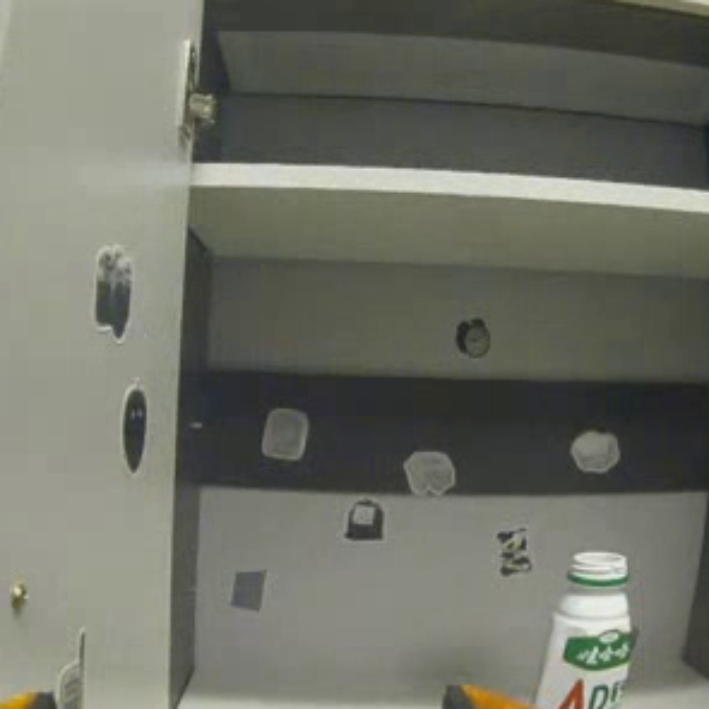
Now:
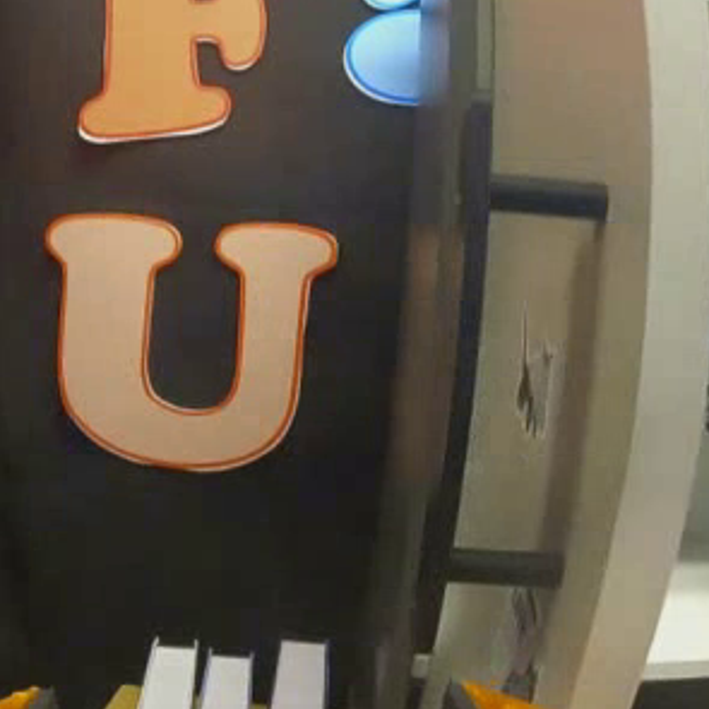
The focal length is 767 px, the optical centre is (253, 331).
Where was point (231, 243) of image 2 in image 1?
hidden
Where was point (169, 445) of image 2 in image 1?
hidden
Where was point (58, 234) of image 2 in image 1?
out of view
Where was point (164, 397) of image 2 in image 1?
hidden
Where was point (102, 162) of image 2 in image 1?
out of view
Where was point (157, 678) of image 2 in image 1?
out of view
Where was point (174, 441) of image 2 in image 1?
hidden
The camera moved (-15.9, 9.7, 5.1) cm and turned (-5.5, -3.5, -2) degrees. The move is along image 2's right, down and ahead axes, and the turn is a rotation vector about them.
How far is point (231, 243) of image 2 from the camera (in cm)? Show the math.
Same point in image 1: hidden, so can't triangulate
Depth by eye ≈ 83.2 cm
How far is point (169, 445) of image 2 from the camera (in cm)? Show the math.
Same point in image 1: hidden, so can't triangulate
Depth by eye ≈ 84.7 cm
